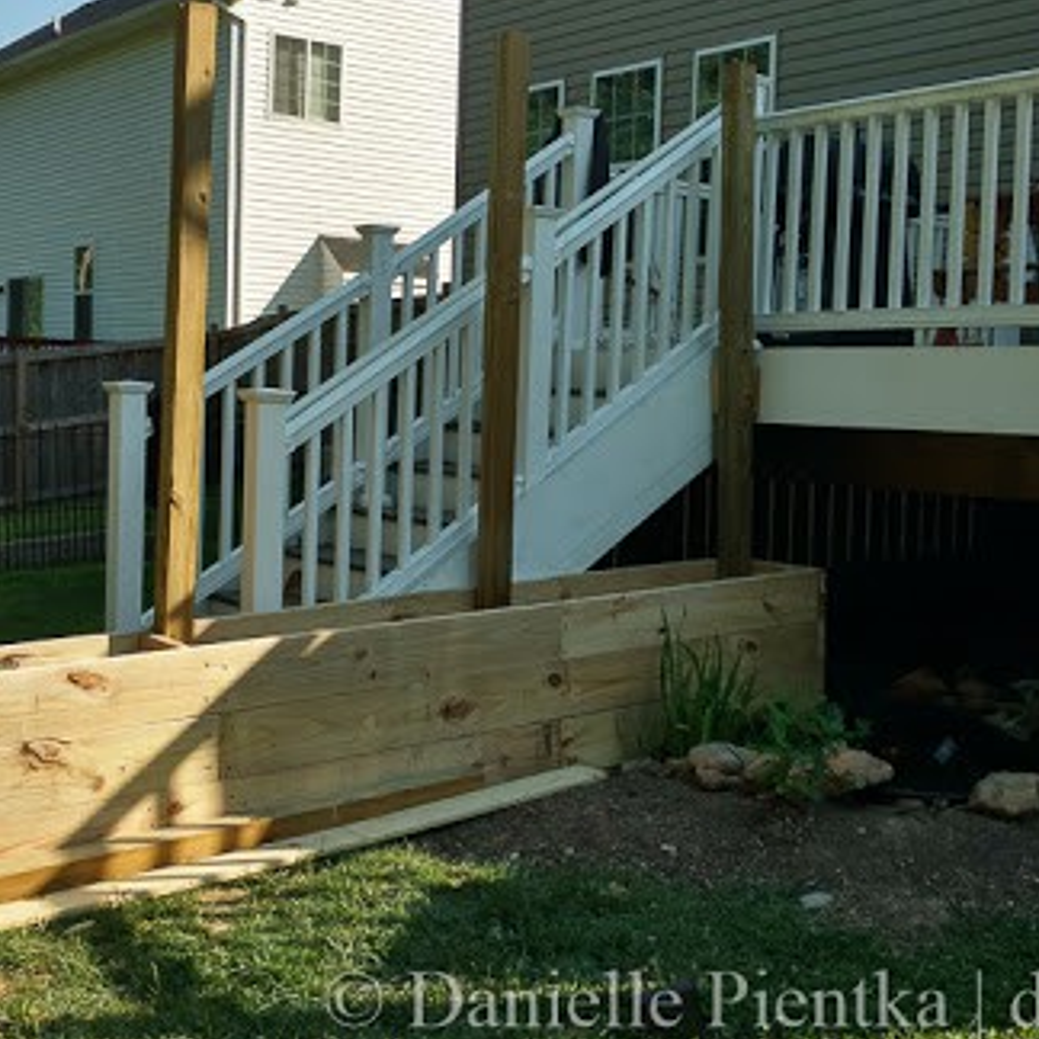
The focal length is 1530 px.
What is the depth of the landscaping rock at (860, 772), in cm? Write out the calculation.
Edges: (826, 769), (894, 769)
Physical size ≈ 20.6 cm
Apparent size = 894 - 826 = 68 px
Depth = focal length · physical size / apparent size = 1530 · 20.6 / 68 = 463.5 cm
